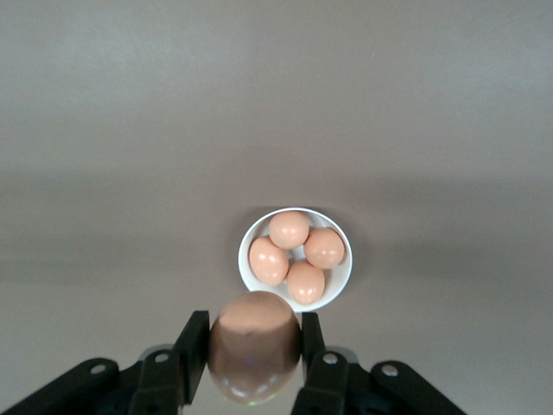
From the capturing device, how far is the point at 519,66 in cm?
33.1

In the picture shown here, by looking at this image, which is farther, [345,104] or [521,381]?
[521,381]

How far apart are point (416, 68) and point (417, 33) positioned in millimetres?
33

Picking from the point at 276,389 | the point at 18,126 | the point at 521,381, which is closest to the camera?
the point at 276,389

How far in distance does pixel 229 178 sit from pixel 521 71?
320 mm

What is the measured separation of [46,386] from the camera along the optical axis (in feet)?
0.332

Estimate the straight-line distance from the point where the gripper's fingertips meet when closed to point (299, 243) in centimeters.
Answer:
18.4

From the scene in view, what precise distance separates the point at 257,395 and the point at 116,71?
35.1cm

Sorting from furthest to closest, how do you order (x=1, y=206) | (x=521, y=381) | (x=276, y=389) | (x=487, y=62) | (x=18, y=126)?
(x=521, y=381) > (x=1, y=206) > (x=18, y=126) > (x=487, y=62) > (x=276, y=389)

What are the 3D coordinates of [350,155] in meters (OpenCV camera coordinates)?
(0.078, -0.058, 0.364)

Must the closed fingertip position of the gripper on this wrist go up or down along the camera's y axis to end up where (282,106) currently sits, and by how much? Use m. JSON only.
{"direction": "up", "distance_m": 0.168}

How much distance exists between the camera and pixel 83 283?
42.5cm

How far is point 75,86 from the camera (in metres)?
0.357

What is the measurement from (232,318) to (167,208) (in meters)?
0.273

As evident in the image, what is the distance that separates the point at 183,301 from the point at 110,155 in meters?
0.198

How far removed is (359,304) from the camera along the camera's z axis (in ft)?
1.359

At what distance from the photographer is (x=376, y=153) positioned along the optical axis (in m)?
0.362

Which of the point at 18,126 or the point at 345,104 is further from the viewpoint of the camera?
the point at 18,126

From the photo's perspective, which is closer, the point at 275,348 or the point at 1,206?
the point at 275,348

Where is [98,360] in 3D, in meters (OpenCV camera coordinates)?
(-0.061, 0.051, 0.112)

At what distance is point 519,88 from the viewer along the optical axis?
0.337 meters

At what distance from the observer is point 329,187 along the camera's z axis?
375 mm

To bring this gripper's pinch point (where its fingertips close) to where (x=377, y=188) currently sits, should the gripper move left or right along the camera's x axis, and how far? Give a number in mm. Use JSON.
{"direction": "right", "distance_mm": 120}

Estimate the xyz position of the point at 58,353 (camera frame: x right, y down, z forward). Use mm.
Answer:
(-305, 199, 457)

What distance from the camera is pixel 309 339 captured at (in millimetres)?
131

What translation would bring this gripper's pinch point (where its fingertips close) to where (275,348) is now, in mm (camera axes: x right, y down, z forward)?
(9, -2, -27)

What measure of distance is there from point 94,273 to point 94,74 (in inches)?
9.35
